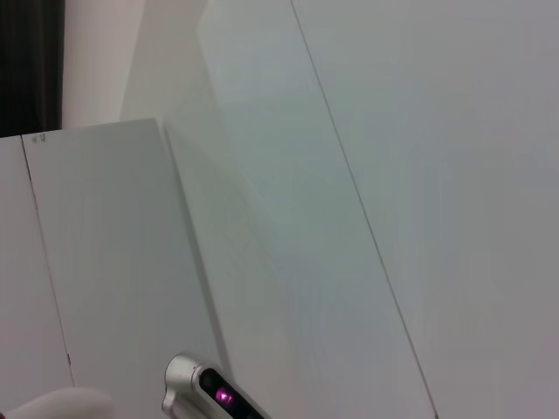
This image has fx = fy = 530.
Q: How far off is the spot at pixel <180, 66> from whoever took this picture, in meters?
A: 1.192
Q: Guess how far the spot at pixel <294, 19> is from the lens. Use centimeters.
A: 75.5
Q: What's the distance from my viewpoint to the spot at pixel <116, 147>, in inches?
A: 54.5
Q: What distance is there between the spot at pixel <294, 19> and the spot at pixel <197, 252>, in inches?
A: 29.7
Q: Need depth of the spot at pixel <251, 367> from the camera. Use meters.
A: 1.153
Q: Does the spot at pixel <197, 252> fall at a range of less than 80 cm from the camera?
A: No
